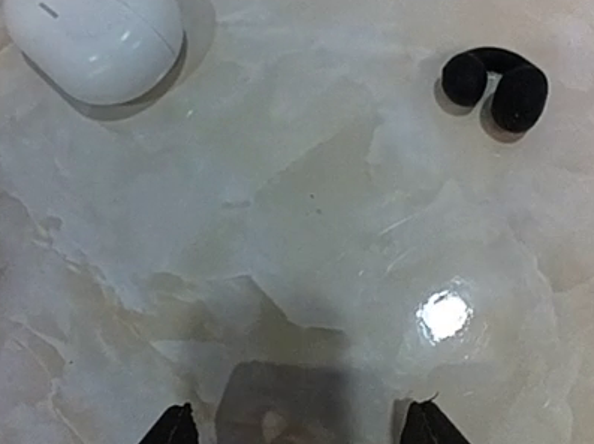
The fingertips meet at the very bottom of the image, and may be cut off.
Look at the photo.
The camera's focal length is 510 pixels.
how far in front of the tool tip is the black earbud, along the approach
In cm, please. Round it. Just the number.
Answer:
5
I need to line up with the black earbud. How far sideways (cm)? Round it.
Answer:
right 5
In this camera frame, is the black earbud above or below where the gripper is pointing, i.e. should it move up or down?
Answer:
up
